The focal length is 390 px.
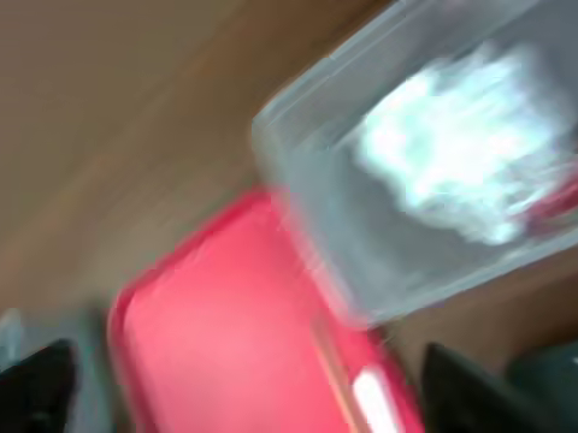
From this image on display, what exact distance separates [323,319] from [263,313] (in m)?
0.066

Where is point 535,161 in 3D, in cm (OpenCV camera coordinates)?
(18.0, -4.0, 30.6)

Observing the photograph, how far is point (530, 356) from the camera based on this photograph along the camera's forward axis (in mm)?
310

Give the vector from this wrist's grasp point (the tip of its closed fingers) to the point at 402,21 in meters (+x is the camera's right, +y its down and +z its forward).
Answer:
(0.090, -0.174, 0.191)

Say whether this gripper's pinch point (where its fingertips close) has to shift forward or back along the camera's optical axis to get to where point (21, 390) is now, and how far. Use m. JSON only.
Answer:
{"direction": "back", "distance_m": 0.027}

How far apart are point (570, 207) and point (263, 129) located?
22.6 cm

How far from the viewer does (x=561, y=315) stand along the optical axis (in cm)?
30.8

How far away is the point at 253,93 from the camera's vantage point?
443 mm

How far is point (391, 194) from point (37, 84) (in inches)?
15.48

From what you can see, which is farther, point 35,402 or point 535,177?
point 535,177

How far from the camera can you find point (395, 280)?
0.353m

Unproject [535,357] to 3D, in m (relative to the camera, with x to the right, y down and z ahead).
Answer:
(0.180, 0.104, 0.306)

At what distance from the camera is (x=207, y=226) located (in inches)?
17.06

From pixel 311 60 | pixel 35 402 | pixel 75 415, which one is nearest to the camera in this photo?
pixel 35 402

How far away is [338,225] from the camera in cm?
37.8

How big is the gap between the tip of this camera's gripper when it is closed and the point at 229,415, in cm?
37.0

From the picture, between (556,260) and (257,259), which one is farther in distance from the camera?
(257,259)

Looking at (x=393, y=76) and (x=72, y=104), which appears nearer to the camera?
(x=393, y=76)

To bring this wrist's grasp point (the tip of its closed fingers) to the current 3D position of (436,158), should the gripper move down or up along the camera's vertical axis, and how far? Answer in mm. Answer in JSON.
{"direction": "up", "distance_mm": 81}

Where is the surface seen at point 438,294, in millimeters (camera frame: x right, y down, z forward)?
(123, 64, 338)

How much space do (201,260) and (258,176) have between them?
118mm

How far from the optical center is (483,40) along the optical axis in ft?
1.127

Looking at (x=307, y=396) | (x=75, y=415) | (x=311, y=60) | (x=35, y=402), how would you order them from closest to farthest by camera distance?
(x=35, y=402) < (x=307, y=396) < (x=311, y=60) < (x=75, y=415)

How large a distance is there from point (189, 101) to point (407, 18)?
11.32 inches

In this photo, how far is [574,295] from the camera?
30.6 centimetres

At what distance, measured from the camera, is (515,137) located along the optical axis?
308 mm

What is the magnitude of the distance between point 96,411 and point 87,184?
31.5 centimetres
